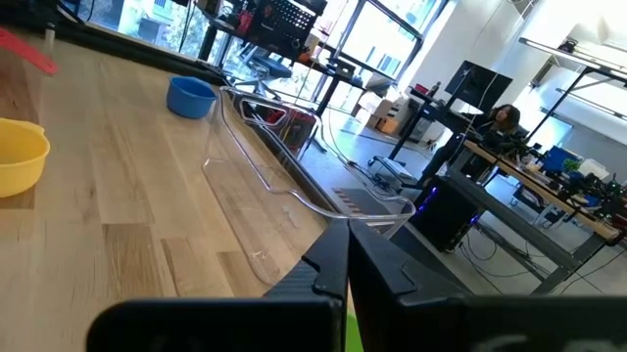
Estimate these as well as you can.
Query: Were the yellow cup dragged directly toward the gripper, would it drift left or right in this view? Return JSON.
Result: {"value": "right"}
Query: If horizontal pixel positions are counted from the image's right edge, is the yellow cup's value larger or smaller than the gripper's? Return JSON.
Result: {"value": "larger"}
